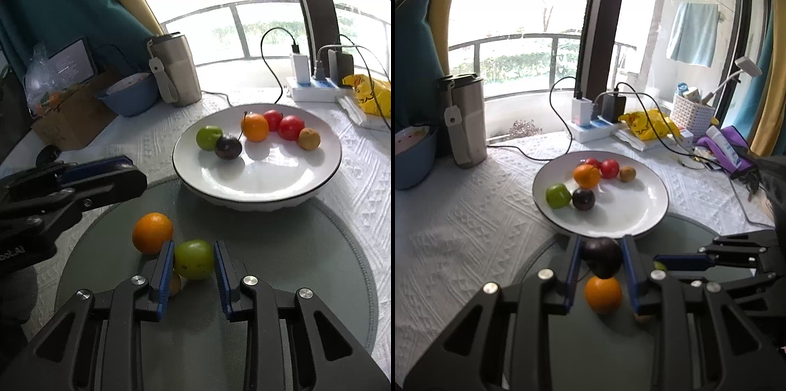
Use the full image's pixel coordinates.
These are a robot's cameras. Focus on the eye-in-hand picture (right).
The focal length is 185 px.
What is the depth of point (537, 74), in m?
1.50
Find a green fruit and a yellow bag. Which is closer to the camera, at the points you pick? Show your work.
Green fruit: pixel (558, 196), depth ≈ 21.3 cm
Yellow bag: pixel (646, 123), depth ≈ 36.2 cm
Compare the depths: 21.3 < 36.2
Closer: green fruit
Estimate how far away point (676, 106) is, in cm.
44.2
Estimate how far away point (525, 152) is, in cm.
32.5
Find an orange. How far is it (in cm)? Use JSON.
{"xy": [603, 294], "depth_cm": 13.5}
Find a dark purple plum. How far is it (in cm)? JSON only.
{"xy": [602, 256], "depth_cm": 11.0}
